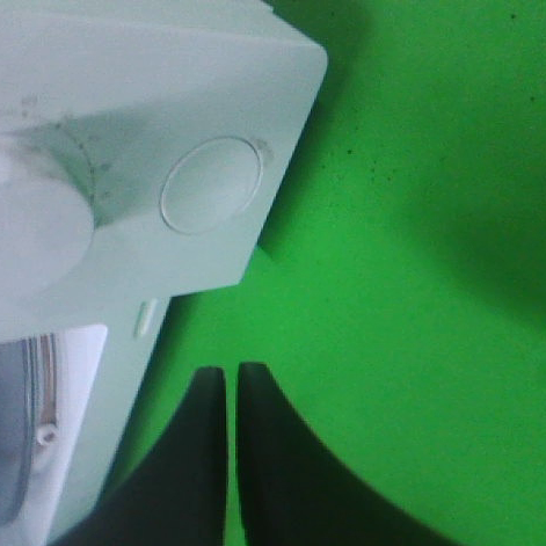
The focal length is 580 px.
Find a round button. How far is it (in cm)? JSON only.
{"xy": [212, 182], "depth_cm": 16.2}
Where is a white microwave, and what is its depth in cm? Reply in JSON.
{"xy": [66, 165], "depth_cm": 13.5}
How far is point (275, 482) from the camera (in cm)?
7.7
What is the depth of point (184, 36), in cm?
13.2
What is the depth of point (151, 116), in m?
0.138
